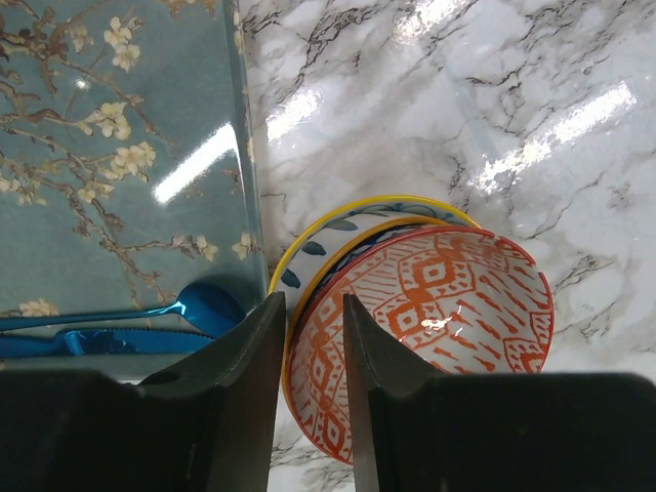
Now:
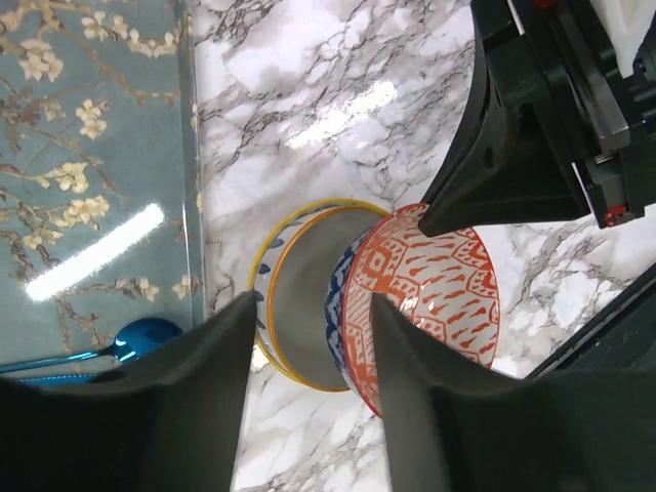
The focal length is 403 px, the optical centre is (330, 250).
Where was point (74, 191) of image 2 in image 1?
[117, 137]
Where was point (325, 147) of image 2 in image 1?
[425, 57]
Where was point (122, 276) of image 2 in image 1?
[178, 233]
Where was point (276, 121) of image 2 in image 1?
[354, 23]
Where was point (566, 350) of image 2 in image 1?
out of view
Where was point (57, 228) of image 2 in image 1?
[108, 180]
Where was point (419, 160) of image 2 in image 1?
[576, 69]
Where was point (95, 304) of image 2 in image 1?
[156, 262]
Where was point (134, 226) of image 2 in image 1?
[185, 176]
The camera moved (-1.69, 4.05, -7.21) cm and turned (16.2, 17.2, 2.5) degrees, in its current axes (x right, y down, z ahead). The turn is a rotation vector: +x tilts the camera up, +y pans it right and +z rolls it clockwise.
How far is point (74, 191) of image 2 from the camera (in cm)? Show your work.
In image 1: (117, 137)
Lens distortion: small
With the camera's turn undone = (117, 137) rotated by (-16.2, -17.2, -2.5) degrees = (-63, 256)
Parallax in x = -63 − 74 = -137 px
Pixels from centre = -63 − 330 = -393 px
Depth = (focal length × move right − pixels from centre × move ahead) / parallax = (403 × (-1.69) − (-393) × (-7.21)) / (-137) = (-681.07 − 2833.53) / (-137) = -3514.6 / (-137) = 25.7 cm
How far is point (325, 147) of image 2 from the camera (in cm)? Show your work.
In image 1: (425, 57)
Lens distortion: small
With the camera's turn undone = (425, 57) rotated by (-16.2, -17.2, -2.5) degrees = (294, 185)
Parallax in y = 185 − 147 = 38 px
Pixels from centre = 185 − 250 = -65 px
Depth = (focal length × move down − pixels from centre × move ahead) / parallax = (403 × 4.05 − (-65) × (-7.21)) / 38 = (1632.15 − 468.65) / 38 = 1163.5 / 38 = 30.6 cm
